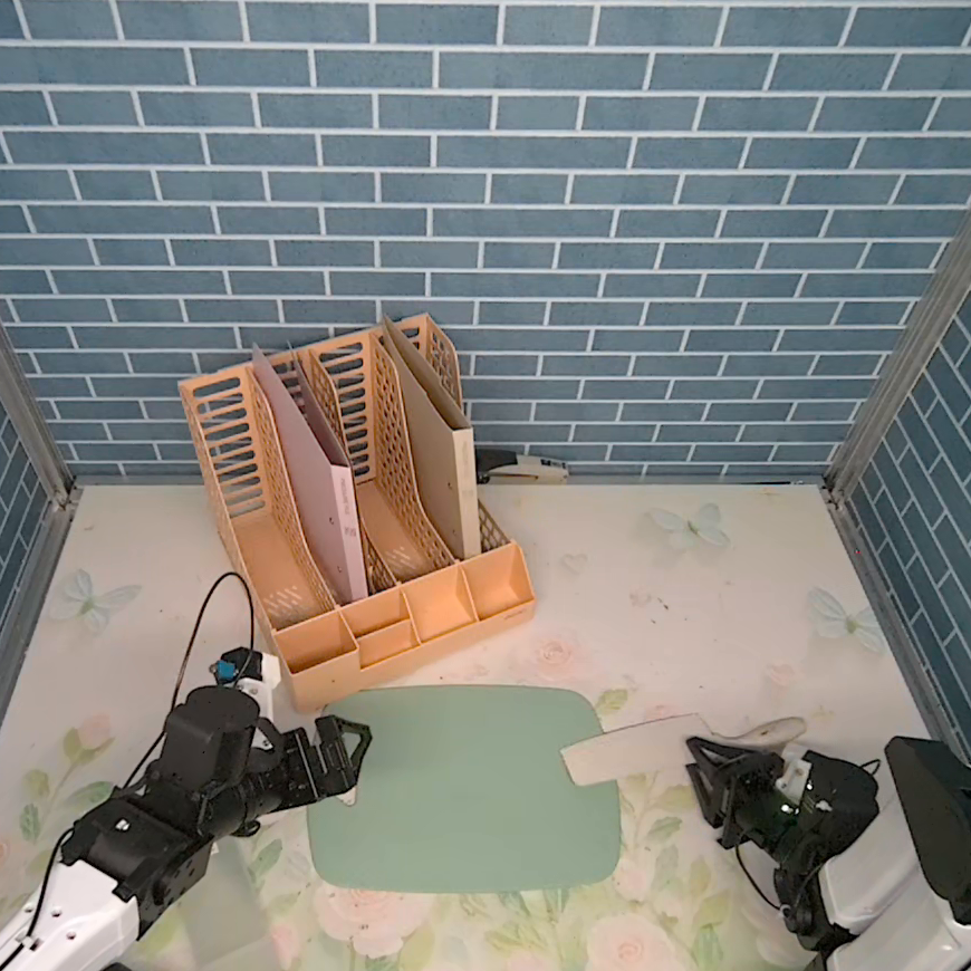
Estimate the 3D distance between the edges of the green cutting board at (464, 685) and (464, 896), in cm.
24.8
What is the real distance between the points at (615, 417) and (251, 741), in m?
0.768
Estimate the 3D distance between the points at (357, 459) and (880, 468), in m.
0.759
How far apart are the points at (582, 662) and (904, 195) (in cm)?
65.7
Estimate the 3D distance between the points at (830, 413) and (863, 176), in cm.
35.4
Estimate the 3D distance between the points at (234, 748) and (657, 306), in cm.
76.5
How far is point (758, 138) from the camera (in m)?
0.891
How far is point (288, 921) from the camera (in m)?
0.834
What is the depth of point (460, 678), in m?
1.025
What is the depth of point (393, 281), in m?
1.016
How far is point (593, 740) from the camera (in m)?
0.957
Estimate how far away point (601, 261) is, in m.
0.991
